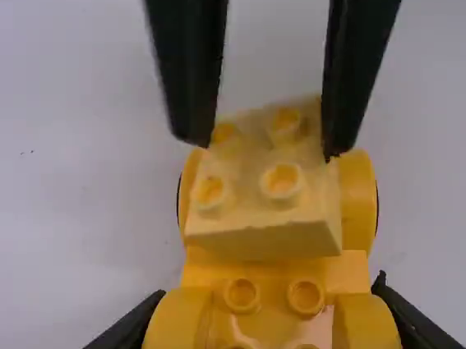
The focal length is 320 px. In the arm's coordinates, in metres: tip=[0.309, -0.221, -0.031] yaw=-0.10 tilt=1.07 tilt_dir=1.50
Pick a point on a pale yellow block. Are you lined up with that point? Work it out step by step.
Pale yellow block: pixel (263, 195)
Where the gripper would land, going straight down: (271, 305)
Offset right in the picture ≈ 0.001 m
Offset up in the picture ≈ 0.011 m
Picture right, in the arm's axes = (cos(yaw), sin(yaw)) = (cos(-0.10), sin(-0.10)) = (0.995, -0.100)
Picture up, in the arm's axes = (-sin(yaw), cos(yaw)) = (0.100, 0.995)
Move = offset right × picture right + offset up × picture up = 0.001 × (0.995, -0.100) + 0.011 × (0.100, 0.995) = (0.002, 0.011) m
New position = tip + move = (0.309, -0.221) + (0.002, 0.011) = (0.311, -0.210) m
Distance to move = √(0.002² + 0.011²) = 0.011 m
Lined up (within 0.02 m)? 0.011 < 0.02, so yes
